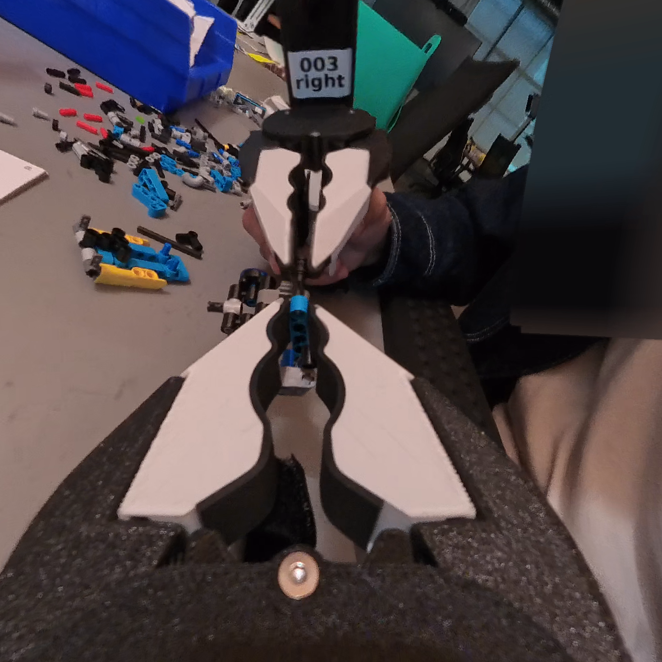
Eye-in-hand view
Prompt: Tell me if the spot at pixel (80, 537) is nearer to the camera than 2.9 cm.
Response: Nope.

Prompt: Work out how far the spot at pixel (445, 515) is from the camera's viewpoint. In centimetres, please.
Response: 6.4 cm.

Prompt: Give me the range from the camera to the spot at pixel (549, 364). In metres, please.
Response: 0.366 m.

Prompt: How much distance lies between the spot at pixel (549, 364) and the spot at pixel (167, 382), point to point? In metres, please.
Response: 0.373 m.

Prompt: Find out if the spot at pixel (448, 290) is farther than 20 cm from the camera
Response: Yep.

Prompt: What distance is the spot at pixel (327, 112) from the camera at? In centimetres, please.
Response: 24.7 cm.

